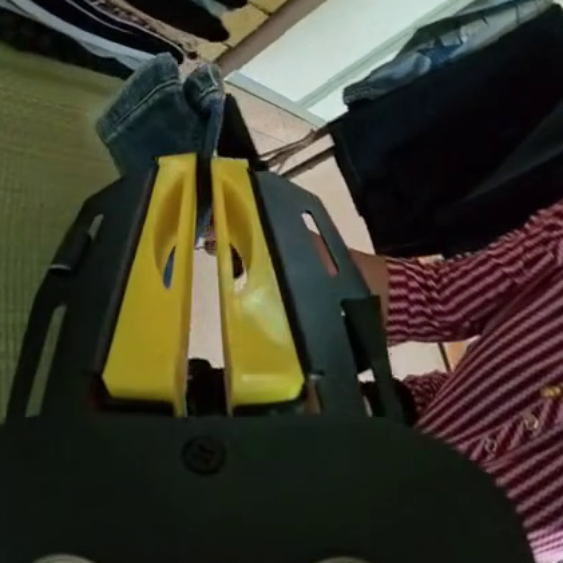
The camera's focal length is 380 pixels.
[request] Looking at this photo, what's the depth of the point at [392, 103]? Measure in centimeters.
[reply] 78.4
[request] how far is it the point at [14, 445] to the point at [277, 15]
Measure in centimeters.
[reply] 199.5
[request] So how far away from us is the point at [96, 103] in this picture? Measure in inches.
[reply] 14.7
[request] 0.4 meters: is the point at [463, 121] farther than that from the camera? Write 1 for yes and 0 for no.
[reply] 1
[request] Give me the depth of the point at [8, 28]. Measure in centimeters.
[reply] 26.9
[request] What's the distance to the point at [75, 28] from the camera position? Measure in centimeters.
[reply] 29.7
